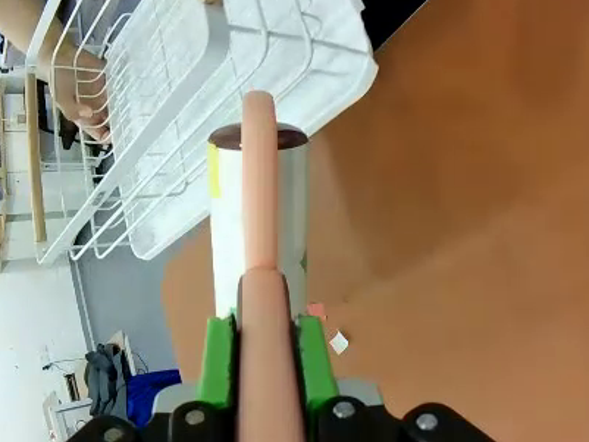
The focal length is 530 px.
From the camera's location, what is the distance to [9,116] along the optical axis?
4024 mm

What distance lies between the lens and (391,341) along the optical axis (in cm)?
55.7

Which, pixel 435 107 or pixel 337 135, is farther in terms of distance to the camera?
pixel 337 135

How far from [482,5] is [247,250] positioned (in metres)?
0.373

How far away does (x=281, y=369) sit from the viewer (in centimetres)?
13.1

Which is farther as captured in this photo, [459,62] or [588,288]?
[459,62]

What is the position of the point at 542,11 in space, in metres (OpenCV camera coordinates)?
(0.205, -0.172, 0.383)

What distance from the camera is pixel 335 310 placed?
632 mm

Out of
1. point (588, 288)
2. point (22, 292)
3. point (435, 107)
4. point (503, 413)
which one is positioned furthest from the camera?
point (22, 292)

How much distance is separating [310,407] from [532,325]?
14.19 inches

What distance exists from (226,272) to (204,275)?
0.728m

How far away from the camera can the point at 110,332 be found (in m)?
5.019

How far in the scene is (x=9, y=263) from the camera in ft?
17.281

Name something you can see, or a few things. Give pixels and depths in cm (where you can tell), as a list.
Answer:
- table (570, 150): 37.9 cm
- rack (204, 49)
- roller (257, 210): 17.4 cm

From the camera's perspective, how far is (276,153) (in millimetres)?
179

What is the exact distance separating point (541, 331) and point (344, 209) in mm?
273

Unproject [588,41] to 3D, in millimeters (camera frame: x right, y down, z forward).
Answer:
(228, -138, 353)

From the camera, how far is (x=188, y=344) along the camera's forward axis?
99.7cm
